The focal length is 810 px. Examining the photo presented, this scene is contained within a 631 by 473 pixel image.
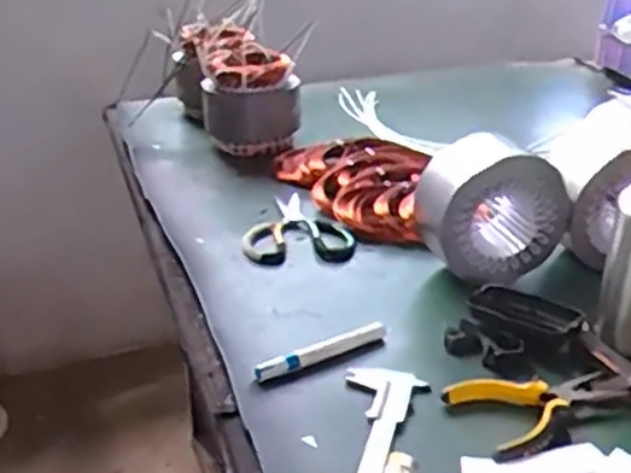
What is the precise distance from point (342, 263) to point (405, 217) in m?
0.137

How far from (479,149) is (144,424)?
117.1cm

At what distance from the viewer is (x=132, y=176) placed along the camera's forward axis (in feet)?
3.724

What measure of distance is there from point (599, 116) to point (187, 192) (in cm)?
53.8

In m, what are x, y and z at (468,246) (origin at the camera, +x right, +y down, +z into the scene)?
(0.165, 0.011, 0.878)

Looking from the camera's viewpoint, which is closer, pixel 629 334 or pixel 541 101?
pixel 629 334

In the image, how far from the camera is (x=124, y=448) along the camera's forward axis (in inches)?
68.62

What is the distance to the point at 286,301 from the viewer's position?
0.857 m

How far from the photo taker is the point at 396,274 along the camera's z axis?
3.082ft

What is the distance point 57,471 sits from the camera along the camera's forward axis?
66.19 inches

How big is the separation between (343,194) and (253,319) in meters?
0.316

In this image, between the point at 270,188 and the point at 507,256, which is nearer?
the point at 507,256

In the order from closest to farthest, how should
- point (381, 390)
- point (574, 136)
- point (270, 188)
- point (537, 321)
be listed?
point (381, 390), point (537, 321), point (574, 136), point (270, 188)

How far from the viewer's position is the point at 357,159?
1.141 metres

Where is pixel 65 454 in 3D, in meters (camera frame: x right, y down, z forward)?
(-0.547, 0.477, 1.767)

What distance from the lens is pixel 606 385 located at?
713 millimetres

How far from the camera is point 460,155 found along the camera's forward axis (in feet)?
2.990

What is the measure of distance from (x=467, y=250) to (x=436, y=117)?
2.425 feet

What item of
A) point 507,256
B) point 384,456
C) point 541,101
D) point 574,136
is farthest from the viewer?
point 541,101

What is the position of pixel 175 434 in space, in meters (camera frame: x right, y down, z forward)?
(-0.303, 0.429, 1.750)

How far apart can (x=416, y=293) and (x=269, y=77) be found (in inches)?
18.25

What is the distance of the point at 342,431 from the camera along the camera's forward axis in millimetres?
675

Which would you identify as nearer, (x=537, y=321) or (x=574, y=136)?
(x=537, y=321)
